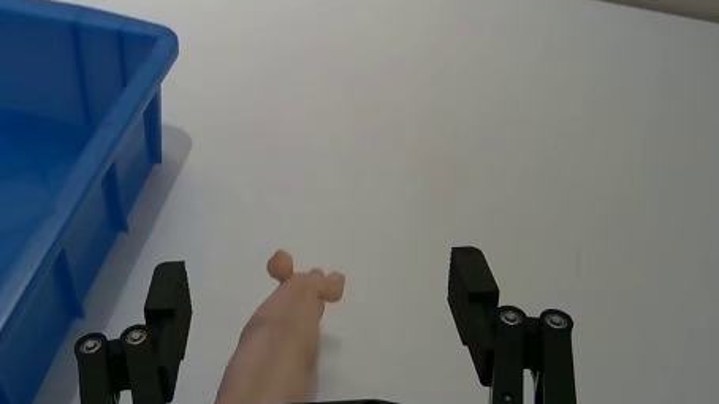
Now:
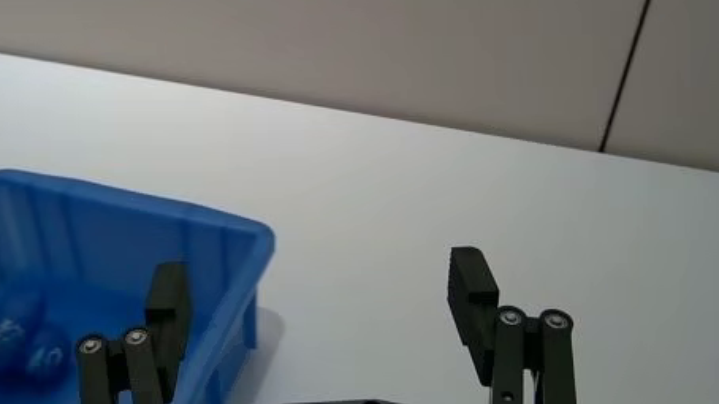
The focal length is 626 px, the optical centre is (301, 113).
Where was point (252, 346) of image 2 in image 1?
[157, 160]
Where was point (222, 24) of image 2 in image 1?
out of view
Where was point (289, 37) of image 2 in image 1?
out of view
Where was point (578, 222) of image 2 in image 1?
[494, 47]
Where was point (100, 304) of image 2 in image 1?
out of view
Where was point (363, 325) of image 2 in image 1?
[275, 141]
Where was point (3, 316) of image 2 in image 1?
out of view
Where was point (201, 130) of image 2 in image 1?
out of view
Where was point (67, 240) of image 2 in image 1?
out of view
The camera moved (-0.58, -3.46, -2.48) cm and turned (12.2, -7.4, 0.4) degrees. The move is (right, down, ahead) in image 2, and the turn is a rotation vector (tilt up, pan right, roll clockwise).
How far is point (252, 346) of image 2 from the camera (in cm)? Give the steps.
Match in image 1: (157, 160)
Lens distortion: small
Corrected for the turn = (157, 160) rotated by (-12.2, 7.4, -0.4) degrees = (237, 297)
Parallax in y = 297 - 346 = -49 px
Pixels from centre = 297 - 113 = 184 px
Depth = (focal length * move down - pixels from centre * move ahead) / parallax = (626 * (-3.46) - 184 * (-2.48)) / (-49) = (-2165.96 - (-456.32)) / (-49) = -1709.64 / (-49) = 34.9 cm
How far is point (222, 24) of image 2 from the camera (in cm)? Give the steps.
Match in image 1: out of view, so can't triangulate
Estimated depth: about 59.3 cm
